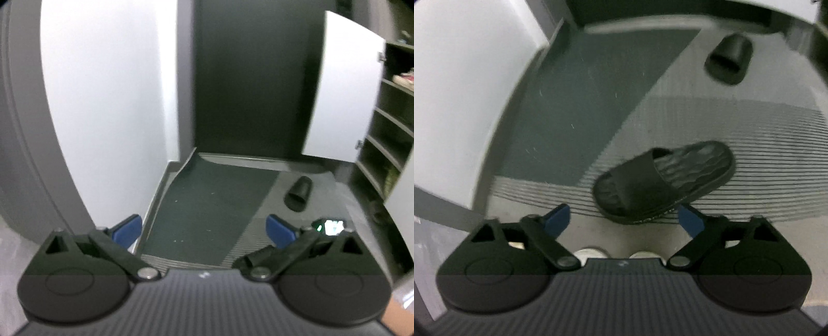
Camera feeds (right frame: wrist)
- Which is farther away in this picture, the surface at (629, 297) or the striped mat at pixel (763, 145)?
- The striped mat at pixel (763, 145).
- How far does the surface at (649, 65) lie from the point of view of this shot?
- 0.517 metres.
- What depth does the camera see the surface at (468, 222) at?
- 0.372 metres.
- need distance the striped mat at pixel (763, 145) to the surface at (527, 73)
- 0.778 metres.
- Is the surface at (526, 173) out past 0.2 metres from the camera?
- Yes.
